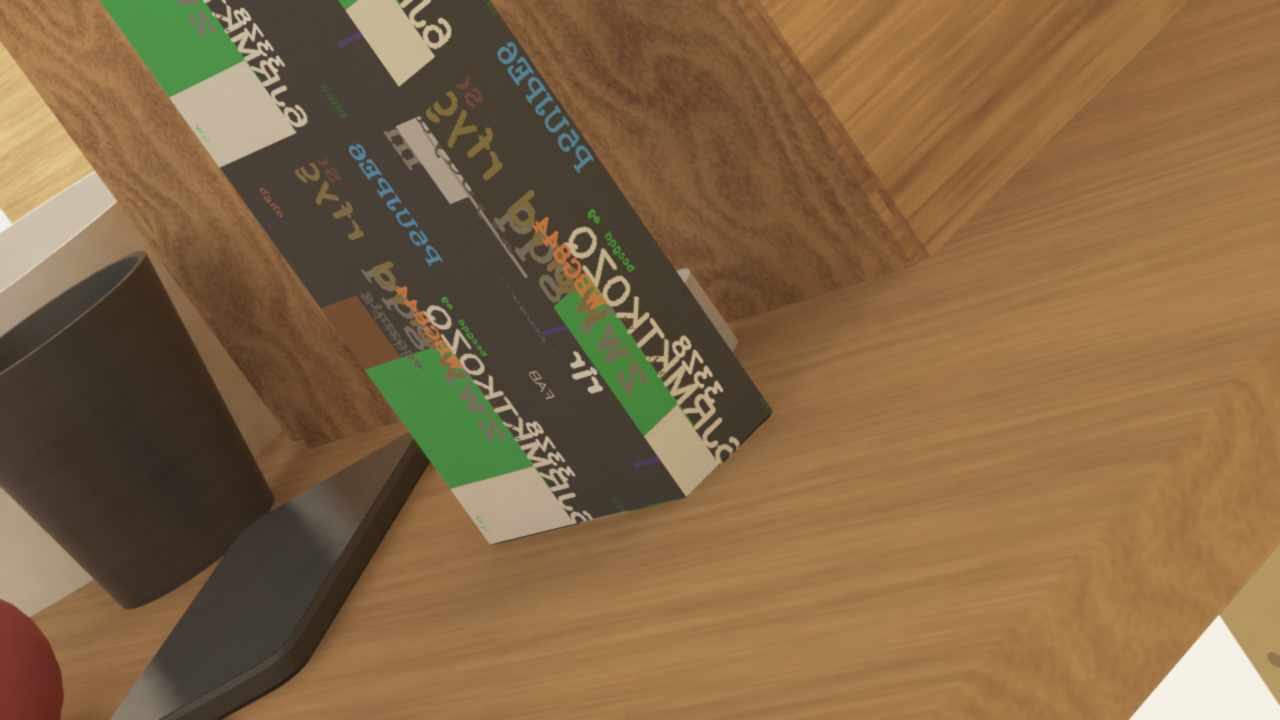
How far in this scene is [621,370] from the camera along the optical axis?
86.0 centimetres

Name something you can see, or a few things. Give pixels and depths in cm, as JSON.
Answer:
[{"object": "phone", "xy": [276, 592], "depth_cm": 99.6}]

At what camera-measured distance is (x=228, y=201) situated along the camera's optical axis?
1.117 metres

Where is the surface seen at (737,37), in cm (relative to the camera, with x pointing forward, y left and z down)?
(91.4, -2.4, -8.0)

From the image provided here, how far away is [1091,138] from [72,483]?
34.7 cm

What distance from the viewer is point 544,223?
0.855 m

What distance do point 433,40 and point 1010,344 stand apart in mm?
151

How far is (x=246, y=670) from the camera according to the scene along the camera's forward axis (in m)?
0.942

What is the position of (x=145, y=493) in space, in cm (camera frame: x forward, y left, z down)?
(110.5, 14.9, 4.0)

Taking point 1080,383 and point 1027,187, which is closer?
point 1080,383

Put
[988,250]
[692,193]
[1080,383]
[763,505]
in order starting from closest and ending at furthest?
[1080,383] → [763,505] → [988,250] → [692,193]

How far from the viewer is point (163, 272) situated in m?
1.212

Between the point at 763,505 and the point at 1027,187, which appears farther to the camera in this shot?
the point at 1027,187

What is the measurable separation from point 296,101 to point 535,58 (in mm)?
118

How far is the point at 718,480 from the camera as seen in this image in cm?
86.3

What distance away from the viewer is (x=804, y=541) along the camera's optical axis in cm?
78.3

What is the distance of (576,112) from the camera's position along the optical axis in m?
0.976

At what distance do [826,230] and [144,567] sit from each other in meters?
0.283
